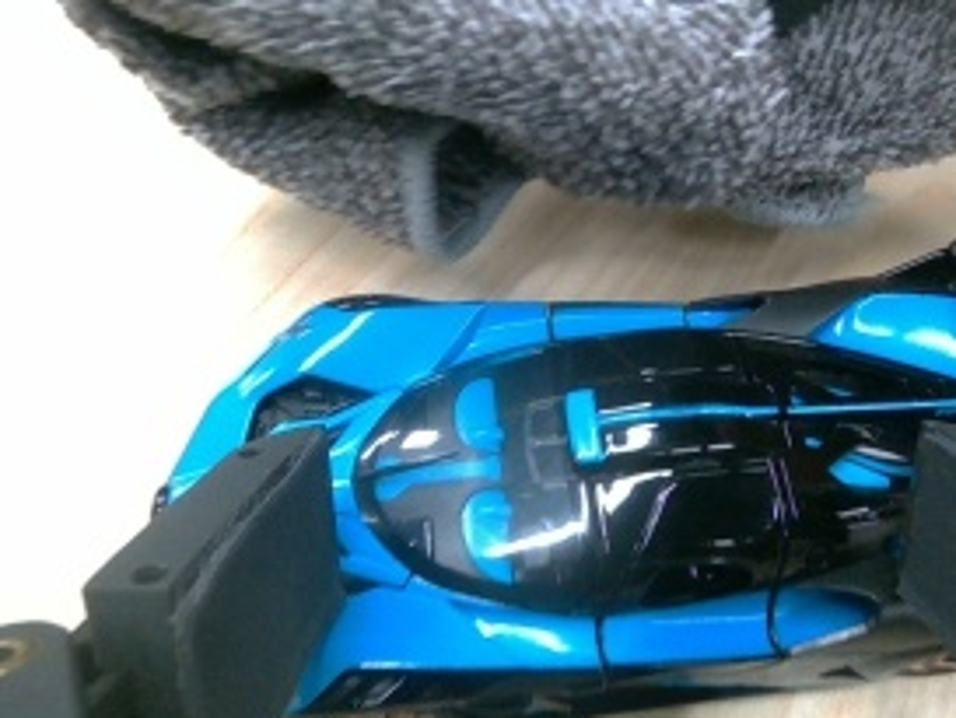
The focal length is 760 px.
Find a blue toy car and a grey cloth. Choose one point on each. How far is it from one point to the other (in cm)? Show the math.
Blue toy car: at (621, 467), depth ≈ 10.6 cm
Grey cloth: at (348, 89), depth ≈ 10.5 cm
Gap in the image plane ≈ 6.4 cm
Depth gap = 10.6 - 10.5 = 0.1 cm
Straight-line distance = √(gap in the image plane² + depth gap²) = √(6.4² + 0.1²) = 6.4 cm
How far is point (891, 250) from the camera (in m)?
0.184
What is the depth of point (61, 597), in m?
0.120
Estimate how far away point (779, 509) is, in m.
0.106
